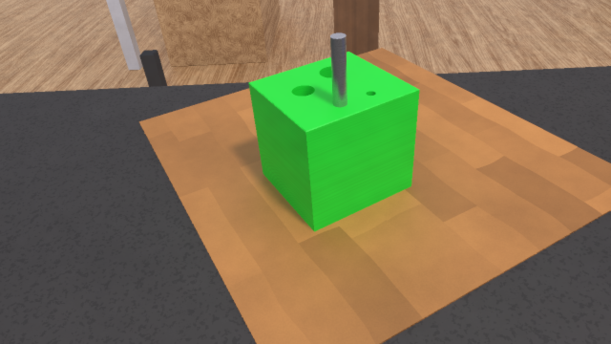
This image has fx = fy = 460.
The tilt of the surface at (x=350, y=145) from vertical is 0°.
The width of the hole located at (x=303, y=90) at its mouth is 1.5cm.
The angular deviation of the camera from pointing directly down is 53°.
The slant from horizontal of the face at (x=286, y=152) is 90°.
